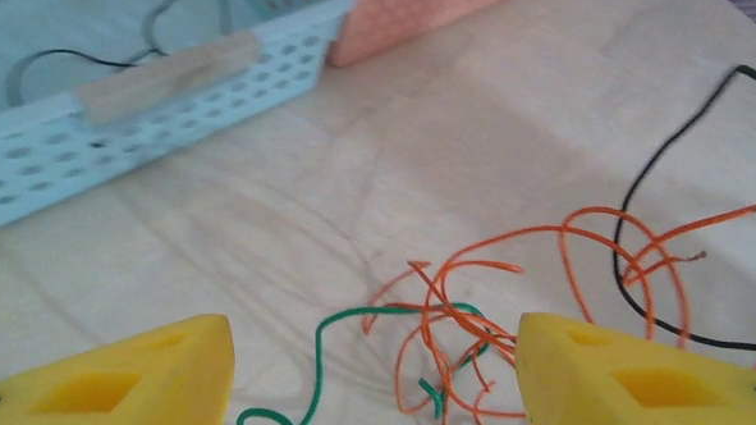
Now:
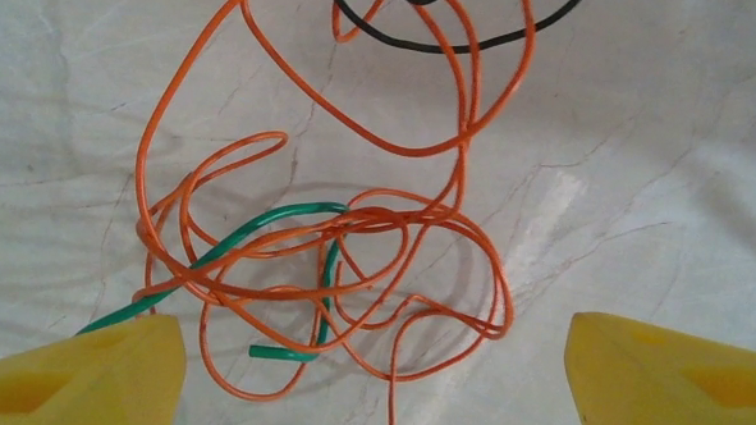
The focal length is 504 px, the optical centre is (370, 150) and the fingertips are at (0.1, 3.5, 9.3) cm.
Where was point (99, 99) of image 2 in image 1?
[381, 207]
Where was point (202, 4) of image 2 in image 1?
[444, 190]
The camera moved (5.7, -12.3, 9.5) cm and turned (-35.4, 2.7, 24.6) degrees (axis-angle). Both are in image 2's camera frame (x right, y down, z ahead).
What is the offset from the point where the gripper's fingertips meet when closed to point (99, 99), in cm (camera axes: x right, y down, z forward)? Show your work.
In image 1: (381, 207)
Lens distortion: small
Corrected for the turn = (381, 207) rotated by (35.4, -2.7, -24.6) degrees = (309, -124)
Parallax in y = -124 - 99 = -223 px
Pixels from centre = -124 - 150 = -274 px
Depth = (focal length * move down - pixels from centre * move ahead) / parallax = (504 * (-12.3) - (-274) * 9.5) / (-223) = (-6199.2 - (-2603)) / (-223) = -3596.2 / (-223) = 16.1 cm
Right of the camera = (x - centre x) * depth / focal length = (99 - 370) * 16.1 / 504 = -8.7 cm
Down from the camera = (y - centre y) * depth / focal length = (99 - 150) * 16.1 / 504 = -1.6 cm
From the fingertips = (right, down, depth) - fingertips = (-8.7, -1.6, 16.1) - (0.1, 3.5, 9.3) = (-8.8, -5.1, 6.8) cm
Between the fingers? no
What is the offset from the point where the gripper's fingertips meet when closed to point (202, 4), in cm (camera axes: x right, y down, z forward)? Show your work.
In image 1: (444, 190)
Lens distortion: small
Corrected for the turn = (444, 190) rotated by (35.4, -2.7, -24.6) degrees = (367, -178)
Parallax in y = -178 - 4 = -182 px
Pixels from centre = -178 - 150 = -328 px
Depth = (focal length * move down - pixels from centre * move ahead) / parallax = (504 * (-12.3) - (-328) * 9.5) / (-182) = (-6199.2 - (-3116)) / (-182) = -3083.2 / (-182) = 16.9 cm
Right of the camera = (x - centre x) * depth / focal length = (202 - 370) * 16.9 / 504 = -5.6 cm
Down from the camera = (y - centre y) * depth / focal length = (4 - 150) * 16.9 / 504 = -4.9 cm
From the fingertips = (right, down, depth) - fingertips = (-5.6, -4.9, 16.9) - (0.1, 3.5, 9.3) = (-5.7, -8.4, 7.6) cm
Between the fingers? no
